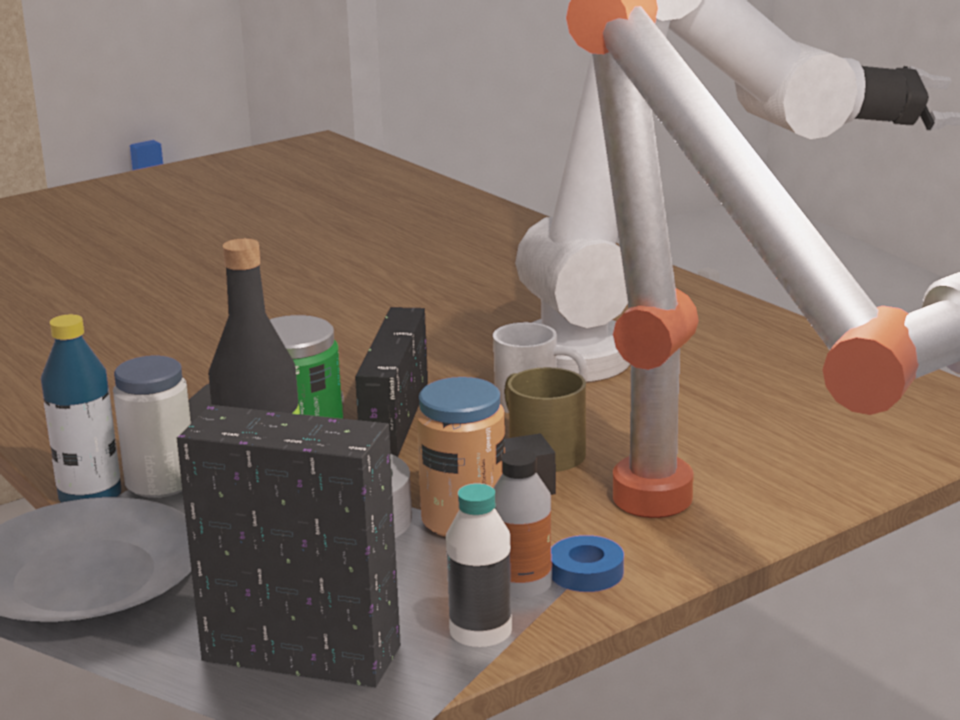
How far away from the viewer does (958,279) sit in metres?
1.163

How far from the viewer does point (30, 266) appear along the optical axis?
2218 millimetres

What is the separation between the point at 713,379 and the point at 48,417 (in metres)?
0.726

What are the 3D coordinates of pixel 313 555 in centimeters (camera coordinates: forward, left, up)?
(125.4, 12.9, -15.2)

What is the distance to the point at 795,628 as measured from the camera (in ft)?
9.811

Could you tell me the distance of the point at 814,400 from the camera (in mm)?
1758

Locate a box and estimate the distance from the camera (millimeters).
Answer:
[292, 542], 1255 millimeters

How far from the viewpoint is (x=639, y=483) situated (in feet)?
4.985

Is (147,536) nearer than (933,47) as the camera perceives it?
Yes

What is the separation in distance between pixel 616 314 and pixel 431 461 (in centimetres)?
40.9

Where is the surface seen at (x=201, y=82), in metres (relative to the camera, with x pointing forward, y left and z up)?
(4.338, 0.747, 0.744)

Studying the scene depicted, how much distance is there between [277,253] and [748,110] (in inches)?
27.27

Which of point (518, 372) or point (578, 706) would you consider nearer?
point (518, 372)

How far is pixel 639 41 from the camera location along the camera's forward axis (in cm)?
134.0

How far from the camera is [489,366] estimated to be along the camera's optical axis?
6.119 ft

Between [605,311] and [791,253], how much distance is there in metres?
0.613

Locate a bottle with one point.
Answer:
(525, 522)

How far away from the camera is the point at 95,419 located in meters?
1.548

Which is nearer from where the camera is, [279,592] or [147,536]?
[279,592]
